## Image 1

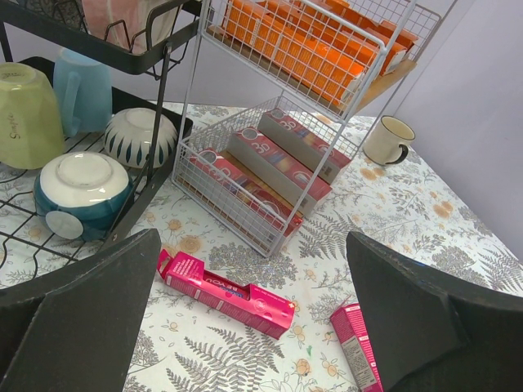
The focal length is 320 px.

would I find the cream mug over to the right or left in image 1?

right

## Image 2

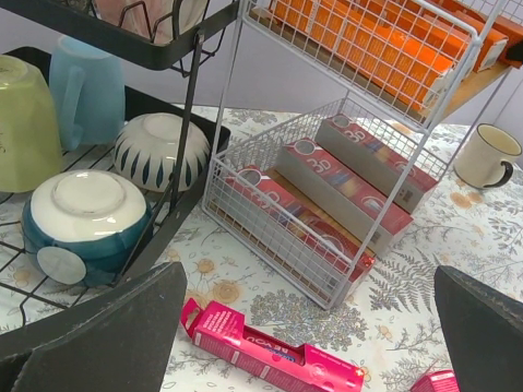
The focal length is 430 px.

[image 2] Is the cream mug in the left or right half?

right

